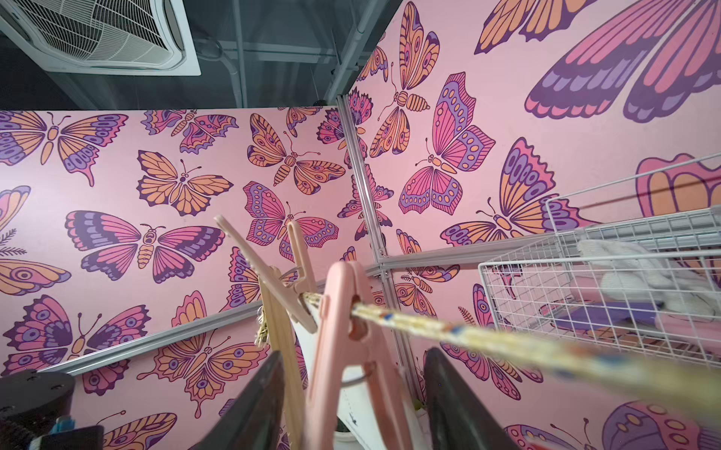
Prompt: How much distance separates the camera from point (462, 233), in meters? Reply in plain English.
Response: The z-distance from the camera to point (462, 233) is 0.530 m.

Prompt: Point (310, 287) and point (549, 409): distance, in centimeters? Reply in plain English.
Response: distance from point (310, 287) to point (549, 409) is roughly 52.6 cm

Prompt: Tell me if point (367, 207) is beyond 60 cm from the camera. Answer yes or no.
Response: yes

